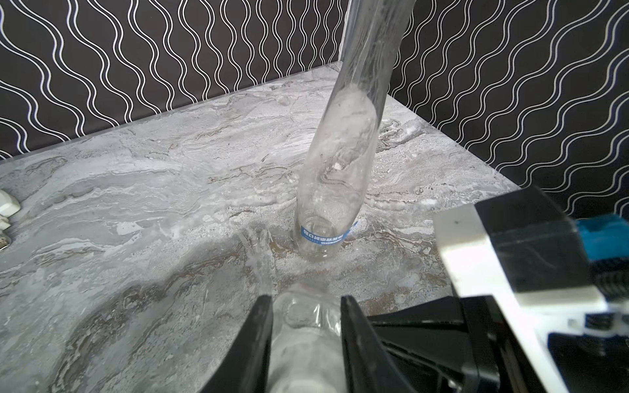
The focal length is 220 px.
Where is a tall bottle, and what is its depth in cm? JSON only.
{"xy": [335, 174], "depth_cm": 19.5}
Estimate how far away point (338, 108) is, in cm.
16.0
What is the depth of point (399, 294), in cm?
31.1
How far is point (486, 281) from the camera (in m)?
0.09
